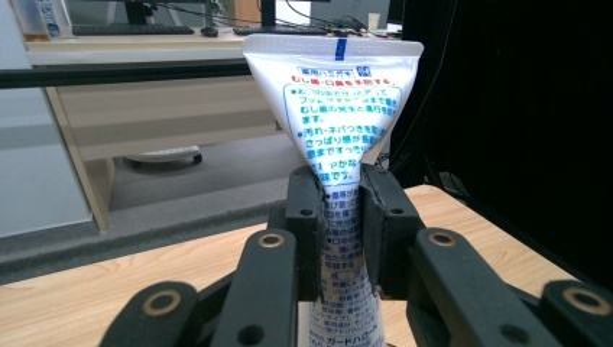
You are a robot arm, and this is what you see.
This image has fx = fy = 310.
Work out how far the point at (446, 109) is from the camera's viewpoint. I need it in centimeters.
136.0 centimeters

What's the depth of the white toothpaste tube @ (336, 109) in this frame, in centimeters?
10.2 centimeters

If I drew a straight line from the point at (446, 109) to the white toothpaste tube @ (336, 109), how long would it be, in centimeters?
141.6 centimeters

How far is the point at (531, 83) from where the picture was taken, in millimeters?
1035 millimeters

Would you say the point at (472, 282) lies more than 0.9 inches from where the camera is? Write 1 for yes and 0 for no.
1

